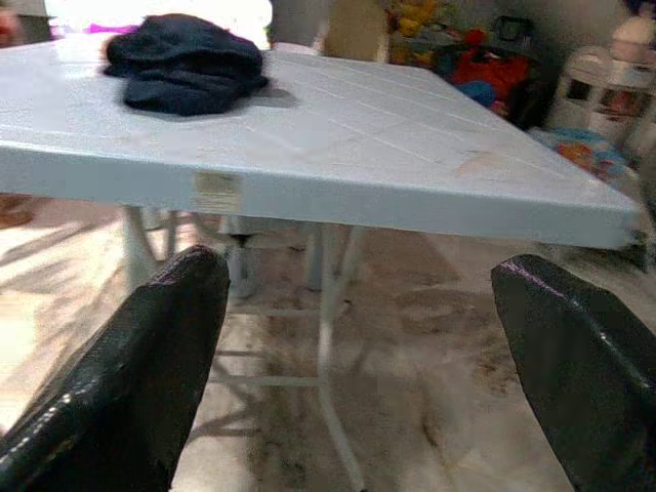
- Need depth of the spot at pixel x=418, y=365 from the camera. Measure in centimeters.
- 109.2 cm.
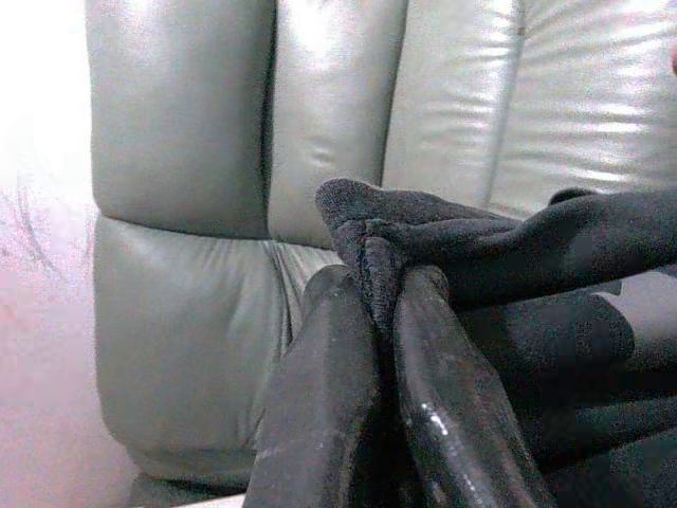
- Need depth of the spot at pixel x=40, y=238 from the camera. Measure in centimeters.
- 83.2 cm.
